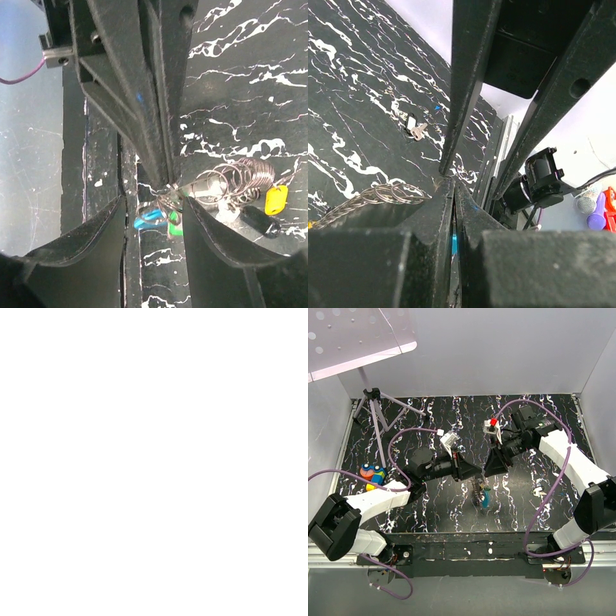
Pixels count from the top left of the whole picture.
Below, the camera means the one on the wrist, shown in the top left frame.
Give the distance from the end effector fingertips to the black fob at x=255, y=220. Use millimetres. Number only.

206

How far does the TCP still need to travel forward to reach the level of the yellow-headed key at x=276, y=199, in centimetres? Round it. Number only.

8

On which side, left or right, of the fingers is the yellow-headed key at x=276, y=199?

right

